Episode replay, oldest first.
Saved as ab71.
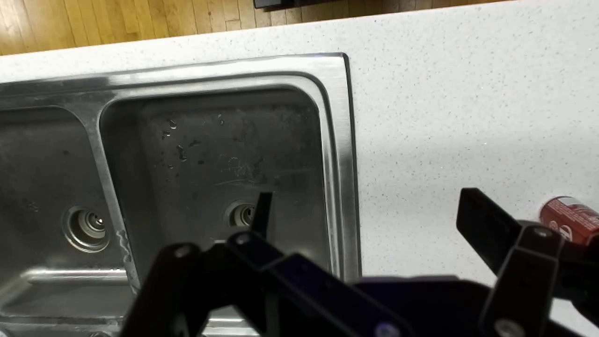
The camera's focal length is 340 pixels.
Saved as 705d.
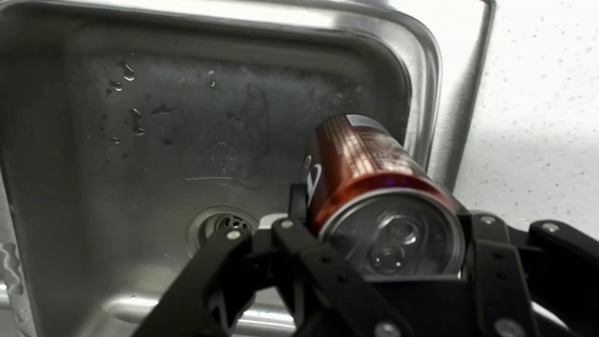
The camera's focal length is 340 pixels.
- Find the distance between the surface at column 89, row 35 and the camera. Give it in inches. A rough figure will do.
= 15
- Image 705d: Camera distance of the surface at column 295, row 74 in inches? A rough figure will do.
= 16
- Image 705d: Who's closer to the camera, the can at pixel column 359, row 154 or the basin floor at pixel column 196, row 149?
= can
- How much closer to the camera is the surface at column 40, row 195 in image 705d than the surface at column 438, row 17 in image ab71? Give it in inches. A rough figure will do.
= 3
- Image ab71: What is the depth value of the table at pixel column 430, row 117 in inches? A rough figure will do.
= 19
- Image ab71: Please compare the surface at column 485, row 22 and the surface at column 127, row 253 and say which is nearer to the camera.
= surface at column 485, row 22
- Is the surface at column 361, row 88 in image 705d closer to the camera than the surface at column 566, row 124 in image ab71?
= yes
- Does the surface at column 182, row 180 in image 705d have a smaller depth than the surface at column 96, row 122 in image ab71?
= yes
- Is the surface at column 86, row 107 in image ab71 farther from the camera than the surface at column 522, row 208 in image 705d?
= yes
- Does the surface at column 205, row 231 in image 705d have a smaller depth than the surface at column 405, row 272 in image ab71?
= yes
